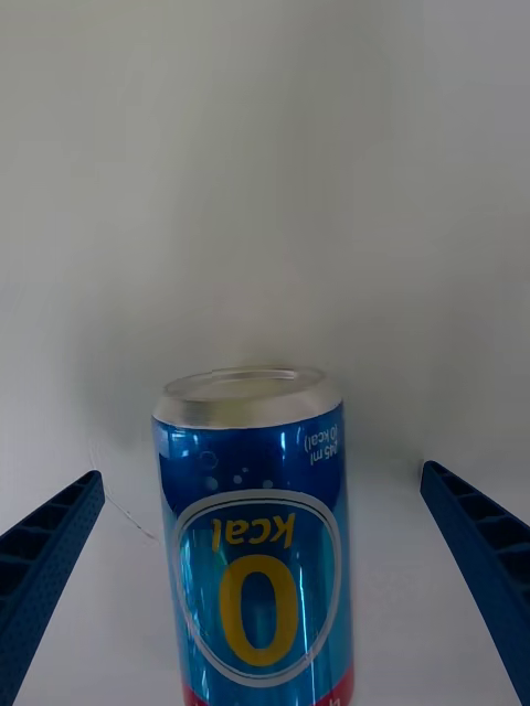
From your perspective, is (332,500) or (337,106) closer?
(332,500)

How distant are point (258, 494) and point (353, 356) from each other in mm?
61

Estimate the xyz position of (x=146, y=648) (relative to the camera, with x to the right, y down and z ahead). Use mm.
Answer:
(-46, 118, 174)

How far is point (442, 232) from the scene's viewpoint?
0.131m

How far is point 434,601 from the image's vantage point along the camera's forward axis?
0.149 metres

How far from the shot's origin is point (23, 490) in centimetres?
17.3

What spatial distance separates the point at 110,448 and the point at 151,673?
0.097 m

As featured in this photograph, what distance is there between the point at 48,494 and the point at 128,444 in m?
0.043

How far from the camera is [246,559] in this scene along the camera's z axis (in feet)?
0.333

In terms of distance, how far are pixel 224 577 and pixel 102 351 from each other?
91 millimetres

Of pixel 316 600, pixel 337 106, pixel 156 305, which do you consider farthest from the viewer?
pixel 156 305

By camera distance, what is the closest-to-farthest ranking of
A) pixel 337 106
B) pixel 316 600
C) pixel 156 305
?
pixel 316 600, pixel 337 106, pixel 156 305

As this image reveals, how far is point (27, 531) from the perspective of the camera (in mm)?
111

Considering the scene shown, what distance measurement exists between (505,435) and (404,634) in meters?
0.080

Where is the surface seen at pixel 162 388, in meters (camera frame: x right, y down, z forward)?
(-0.035, 0.012, 0.154)

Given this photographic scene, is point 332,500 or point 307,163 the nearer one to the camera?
point 332,500

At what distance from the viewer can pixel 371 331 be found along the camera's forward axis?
5.46 inches

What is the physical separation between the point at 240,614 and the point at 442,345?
96 millimetres

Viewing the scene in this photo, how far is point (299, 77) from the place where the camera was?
0.131 m

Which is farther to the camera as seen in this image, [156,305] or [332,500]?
[156,305]

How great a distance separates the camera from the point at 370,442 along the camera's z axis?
144 mm

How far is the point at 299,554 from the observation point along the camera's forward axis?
103 mm

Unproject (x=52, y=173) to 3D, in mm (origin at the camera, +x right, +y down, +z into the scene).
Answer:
(-73, -64, 150)
